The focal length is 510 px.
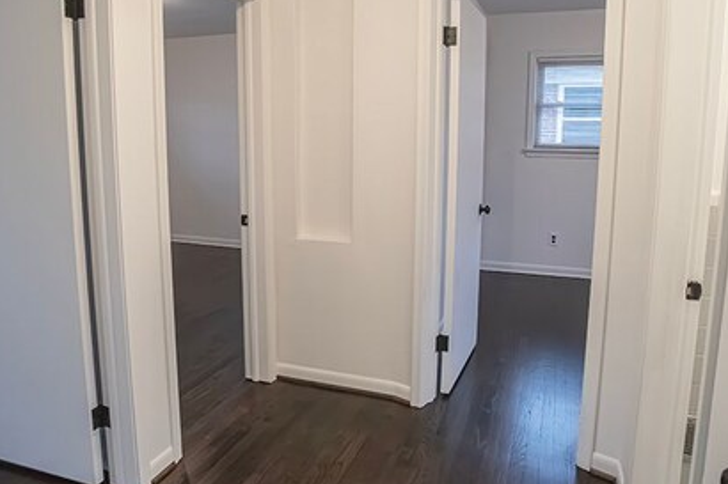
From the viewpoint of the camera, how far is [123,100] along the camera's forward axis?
1781 millimetres

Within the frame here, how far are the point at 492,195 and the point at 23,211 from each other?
4197 mm

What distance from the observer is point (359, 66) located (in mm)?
2485

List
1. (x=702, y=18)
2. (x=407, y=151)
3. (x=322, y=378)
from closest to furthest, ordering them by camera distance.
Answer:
(x=702, y=18) → (x=407, y=151) → (x=322, y=378)

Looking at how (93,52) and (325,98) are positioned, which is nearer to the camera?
(93,52)

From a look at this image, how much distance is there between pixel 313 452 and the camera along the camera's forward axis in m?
2.34

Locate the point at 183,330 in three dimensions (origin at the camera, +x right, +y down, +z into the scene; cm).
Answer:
(-130, 62, 370)

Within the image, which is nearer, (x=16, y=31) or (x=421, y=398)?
(x=16, y=31)

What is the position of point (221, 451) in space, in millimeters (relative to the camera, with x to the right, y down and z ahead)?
(-642, 923, 2360)

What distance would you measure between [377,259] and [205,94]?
4.16 metres

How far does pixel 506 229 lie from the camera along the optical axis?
17.0 feet

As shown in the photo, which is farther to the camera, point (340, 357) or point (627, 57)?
point (340, 357)

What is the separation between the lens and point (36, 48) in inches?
67.3

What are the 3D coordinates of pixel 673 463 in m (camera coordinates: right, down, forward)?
(1.04, 0.74, 1.83)

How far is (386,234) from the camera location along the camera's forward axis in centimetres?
262

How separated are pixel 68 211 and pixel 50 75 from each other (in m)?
0.48

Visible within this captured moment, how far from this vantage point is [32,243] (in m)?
1.87

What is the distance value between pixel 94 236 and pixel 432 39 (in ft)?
5.47

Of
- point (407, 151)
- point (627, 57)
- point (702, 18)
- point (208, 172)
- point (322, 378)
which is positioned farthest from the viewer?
point (208, 172)

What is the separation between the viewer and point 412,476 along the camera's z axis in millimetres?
2196

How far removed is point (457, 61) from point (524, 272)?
3169 mm

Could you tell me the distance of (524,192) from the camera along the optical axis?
5.06m

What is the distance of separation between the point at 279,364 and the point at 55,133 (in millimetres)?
1752
